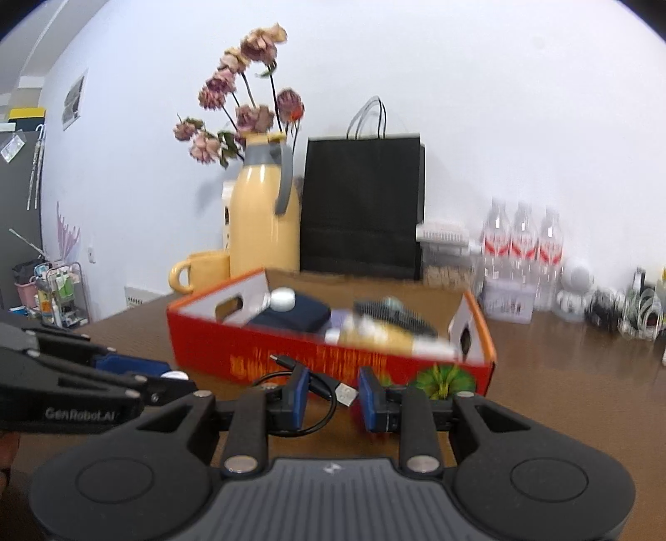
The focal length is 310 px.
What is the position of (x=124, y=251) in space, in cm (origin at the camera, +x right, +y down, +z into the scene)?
(-91.6, -21.3, 112.1)

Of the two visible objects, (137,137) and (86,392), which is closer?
(86,392)

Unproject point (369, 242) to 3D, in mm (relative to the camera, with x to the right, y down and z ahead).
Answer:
(71, -115, 609)

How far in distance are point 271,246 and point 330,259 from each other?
150 mm

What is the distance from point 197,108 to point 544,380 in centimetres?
113.1

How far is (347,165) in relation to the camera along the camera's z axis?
0.59m

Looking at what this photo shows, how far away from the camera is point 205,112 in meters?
0.80

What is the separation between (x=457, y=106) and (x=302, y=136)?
39.1 cm

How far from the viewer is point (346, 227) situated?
2.047ft

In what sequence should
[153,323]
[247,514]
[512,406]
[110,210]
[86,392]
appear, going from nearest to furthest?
[247,514], [86,392], [512,406], [153,323], [110,210]

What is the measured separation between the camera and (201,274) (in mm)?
570

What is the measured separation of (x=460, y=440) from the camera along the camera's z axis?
0.08 metres

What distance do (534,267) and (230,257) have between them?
619 mm

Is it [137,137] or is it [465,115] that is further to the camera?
[137,137]

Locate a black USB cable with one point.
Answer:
(320, 387)

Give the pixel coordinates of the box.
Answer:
[291,354]

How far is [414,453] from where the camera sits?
6.0 centimetres

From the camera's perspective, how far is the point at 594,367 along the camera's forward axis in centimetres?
32.5

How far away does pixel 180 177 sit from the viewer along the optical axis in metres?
0.90
